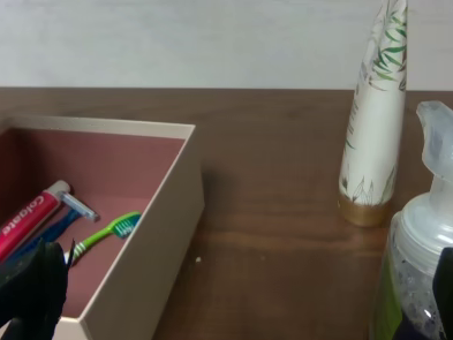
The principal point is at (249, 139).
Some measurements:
- Work out the vector from the gripper's fingertips to the toothpaste tube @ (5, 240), giving x, y, z in cm along the camera axes x right, y up, z backward.
= -20.4, -5.0, -21.6
- Relative to the gripper's fingertips, what are the x, y and z of the bottle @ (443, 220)? Camera axes x right, y up, z backward; units cm.
= 8.4, 0.0, -6.6
